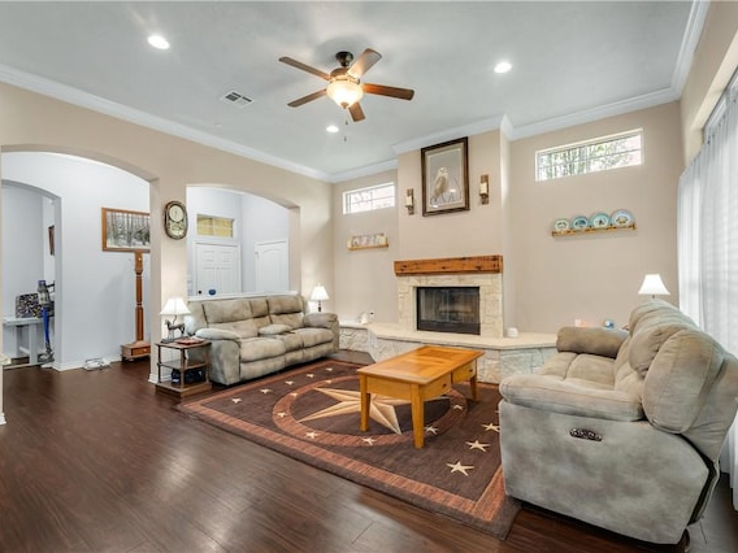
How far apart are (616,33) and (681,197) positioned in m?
1.77

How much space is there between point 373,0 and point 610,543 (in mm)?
3613

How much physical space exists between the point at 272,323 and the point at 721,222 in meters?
5.25

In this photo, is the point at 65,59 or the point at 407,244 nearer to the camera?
the point at 65,59

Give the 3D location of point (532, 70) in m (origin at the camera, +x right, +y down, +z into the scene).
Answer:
(1.66, -2.09, 3.50)

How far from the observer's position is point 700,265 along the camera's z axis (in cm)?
278

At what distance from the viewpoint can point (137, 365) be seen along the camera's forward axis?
553 cm

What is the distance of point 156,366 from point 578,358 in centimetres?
484

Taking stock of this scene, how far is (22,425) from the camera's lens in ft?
10.4

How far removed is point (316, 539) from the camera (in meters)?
1.72

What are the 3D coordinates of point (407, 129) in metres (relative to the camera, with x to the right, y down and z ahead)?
(0.55, -2.08, 4.91)

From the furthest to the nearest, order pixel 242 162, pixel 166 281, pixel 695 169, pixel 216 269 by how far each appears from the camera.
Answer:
pixel 216 269 > pixel 242 162 > pixel 166 281 > pixel 695 169

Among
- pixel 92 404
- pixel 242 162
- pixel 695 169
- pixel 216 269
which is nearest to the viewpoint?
pixel 695 169

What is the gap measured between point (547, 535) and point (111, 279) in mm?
6792

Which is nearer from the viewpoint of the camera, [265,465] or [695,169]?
[265,465]

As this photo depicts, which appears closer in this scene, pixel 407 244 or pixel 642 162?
pixel 642 162

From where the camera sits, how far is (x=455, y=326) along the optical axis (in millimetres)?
5068

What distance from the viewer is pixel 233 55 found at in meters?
3.23

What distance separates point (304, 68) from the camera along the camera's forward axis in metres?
2.77

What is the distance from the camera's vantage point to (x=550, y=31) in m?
2.93

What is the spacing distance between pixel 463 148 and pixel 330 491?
14.7 feet

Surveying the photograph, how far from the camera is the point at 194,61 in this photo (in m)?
3.33

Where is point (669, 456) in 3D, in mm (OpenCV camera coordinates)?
(1322, 790, 1498)
